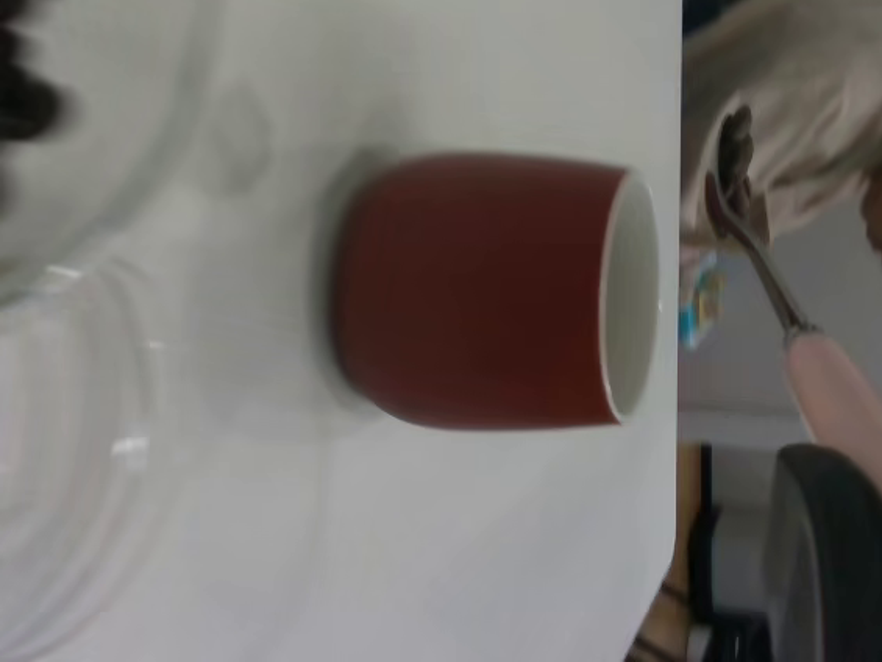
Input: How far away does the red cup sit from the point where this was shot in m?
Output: ~0.275 m
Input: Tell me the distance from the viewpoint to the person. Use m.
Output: ~1.205 m
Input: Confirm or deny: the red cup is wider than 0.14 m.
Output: No
